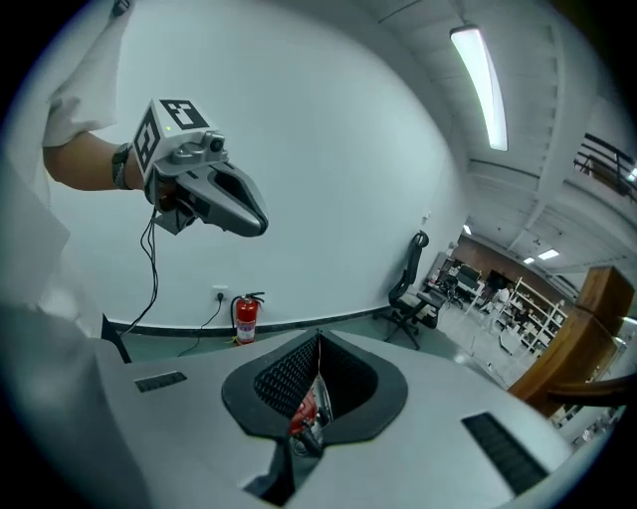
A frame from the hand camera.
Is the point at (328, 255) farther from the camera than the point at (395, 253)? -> No.
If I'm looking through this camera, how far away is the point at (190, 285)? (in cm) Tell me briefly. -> Estimated at 68.9 cm.
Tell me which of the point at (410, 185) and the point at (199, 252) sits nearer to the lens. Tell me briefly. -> Looks like the point at (199, 252).
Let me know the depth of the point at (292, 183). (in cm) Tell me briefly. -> About 71.2 cm.
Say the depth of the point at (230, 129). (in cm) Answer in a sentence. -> I'd estimate 47.7 cm.
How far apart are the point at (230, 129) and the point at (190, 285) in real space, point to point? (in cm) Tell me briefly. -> Close to 81.8 cm.
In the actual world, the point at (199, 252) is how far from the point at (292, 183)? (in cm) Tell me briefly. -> Approximately 58.9 cm.
